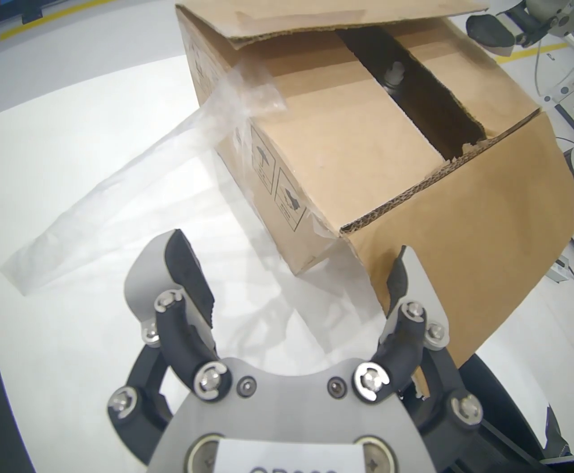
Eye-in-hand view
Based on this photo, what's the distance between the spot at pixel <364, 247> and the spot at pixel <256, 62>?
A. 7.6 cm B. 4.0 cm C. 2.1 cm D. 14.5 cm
D
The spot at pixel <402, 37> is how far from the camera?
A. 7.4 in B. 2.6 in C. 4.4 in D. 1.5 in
A
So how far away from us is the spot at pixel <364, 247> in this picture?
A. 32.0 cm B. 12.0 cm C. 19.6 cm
B
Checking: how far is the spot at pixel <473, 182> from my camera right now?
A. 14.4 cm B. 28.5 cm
A
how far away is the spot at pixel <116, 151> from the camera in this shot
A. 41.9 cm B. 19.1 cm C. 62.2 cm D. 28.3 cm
D
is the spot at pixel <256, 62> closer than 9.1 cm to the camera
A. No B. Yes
A
